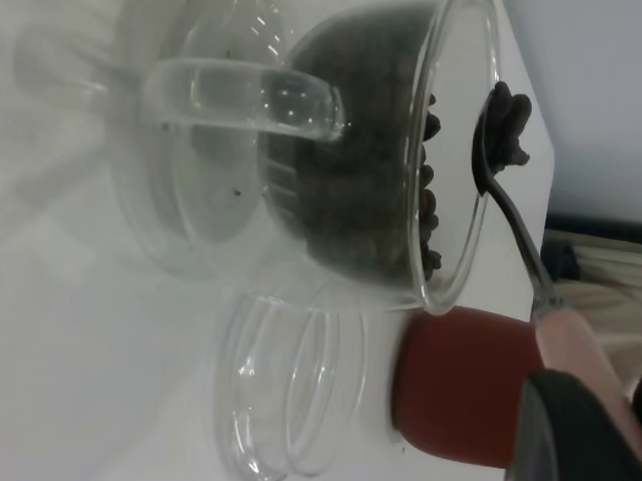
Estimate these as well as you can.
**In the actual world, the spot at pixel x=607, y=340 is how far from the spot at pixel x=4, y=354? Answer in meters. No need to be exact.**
1.08 m

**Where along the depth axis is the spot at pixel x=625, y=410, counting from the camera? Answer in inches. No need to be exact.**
5 in

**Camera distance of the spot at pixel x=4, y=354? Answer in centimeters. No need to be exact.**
17 cm

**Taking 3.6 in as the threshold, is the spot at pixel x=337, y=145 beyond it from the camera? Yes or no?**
yes

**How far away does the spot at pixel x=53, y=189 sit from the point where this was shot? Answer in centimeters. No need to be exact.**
18 cm

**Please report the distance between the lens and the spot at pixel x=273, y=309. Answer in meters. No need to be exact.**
0.29 m

